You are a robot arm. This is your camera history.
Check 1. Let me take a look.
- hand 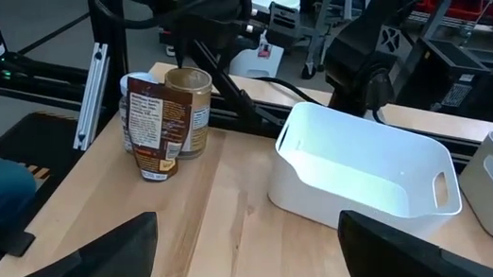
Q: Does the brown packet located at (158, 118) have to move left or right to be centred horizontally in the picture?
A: right
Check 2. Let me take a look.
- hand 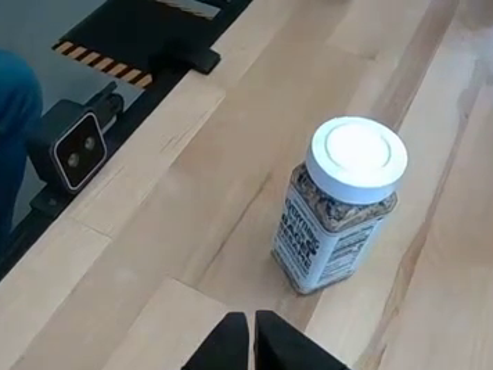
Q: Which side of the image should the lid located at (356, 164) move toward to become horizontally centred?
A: left
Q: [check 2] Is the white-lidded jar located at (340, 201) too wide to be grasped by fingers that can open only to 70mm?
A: no
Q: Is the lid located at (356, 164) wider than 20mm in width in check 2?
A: yes
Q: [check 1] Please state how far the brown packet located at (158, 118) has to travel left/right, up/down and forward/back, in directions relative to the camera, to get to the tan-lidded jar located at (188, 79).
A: 33mm to the right, then 51mm up, then 21mm forward
